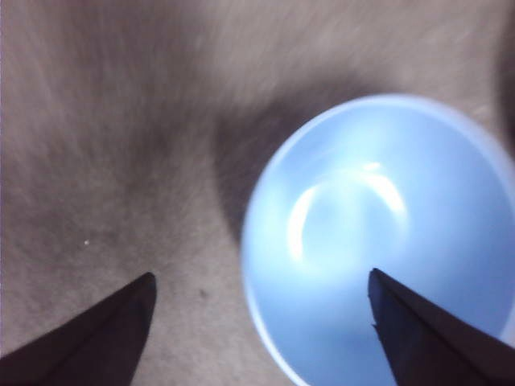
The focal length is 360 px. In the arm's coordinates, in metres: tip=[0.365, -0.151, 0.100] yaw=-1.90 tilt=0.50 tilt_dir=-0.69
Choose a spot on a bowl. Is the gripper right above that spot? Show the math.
Bowl: pixel (386, 242)
Where the gripper would land: (248, 268)
Offset right in the picture ≈ 0.084 m
Offset up in the picture ≈ 0.010 m
Picture right, in the arm's axes = (cos(yaw), sin(yaw)) = (cos(-1.90), sin(-1.90)) = (-0.323, -0.946)
Picture up, in the arm's axes = (-sin(yaw), cos(yaw)) = (0.946, -0.323)
Move = offset right × picture right + offset up × picture up = 0.084 × (-0.323, -0.946) + 0.010 × (0.946, -0.323) = (-0.018, -0.083) m
New position = tip + move = (0.365, -0.151) + (-0.018, -0.083) = (0.347, -0.234) m
Length of the move = √((-0.018)² + (-0.083)²) = 0.085 m
Lined up (within 0.02 m)? 0.085 ≥ 0.02, so no
